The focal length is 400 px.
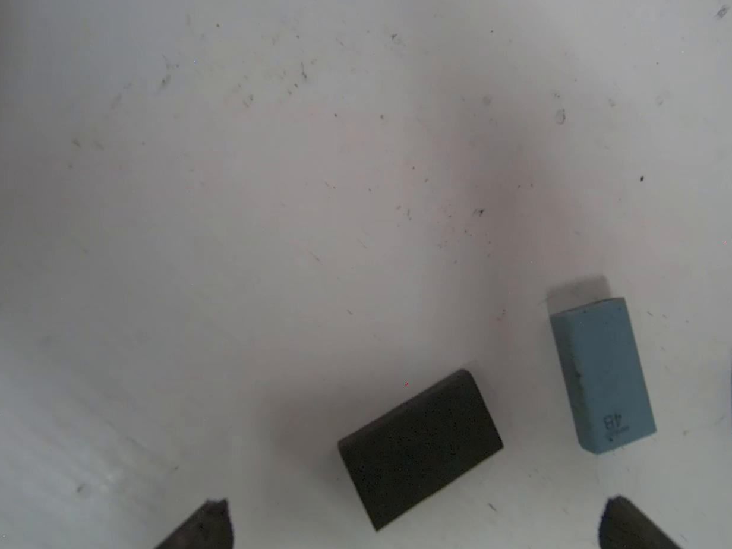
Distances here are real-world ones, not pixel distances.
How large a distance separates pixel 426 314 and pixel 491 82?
0.08 m

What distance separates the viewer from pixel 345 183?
12.9cm

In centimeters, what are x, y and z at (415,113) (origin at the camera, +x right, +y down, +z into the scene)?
(1.7, -5.0, 13.4)

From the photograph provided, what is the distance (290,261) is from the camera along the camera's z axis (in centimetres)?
12.5

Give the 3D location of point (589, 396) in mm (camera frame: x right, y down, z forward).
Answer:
(73, 37, 121)

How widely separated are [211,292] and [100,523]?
6.3 centimetres

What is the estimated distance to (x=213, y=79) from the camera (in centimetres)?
12.8

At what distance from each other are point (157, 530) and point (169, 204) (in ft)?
0.28

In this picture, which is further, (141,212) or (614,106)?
(614,106)

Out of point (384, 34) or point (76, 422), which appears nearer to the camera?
point (76, 422)

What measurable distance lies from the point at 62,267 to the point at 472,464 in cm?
12.6

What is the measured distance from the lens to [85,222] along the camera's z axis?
0.12 meters

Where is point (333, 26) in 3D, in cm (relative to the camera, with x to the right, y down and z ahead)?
(-1.0, -7.5, 13.4)

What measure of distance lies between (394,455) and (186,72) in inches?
4.81

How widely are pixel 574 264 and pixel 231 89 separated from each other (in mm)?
124

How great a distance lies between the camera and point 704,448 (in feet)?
0.44

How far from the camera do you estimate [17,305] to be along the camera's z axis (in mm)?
116

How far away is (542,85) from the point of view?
141 mm

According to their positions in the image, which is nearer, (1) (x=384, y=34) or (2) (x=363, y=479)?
(2) (x=363, y=479)

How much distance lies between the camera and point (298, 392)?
121 mm

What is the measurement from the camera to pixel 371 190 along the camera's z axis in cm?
13.0
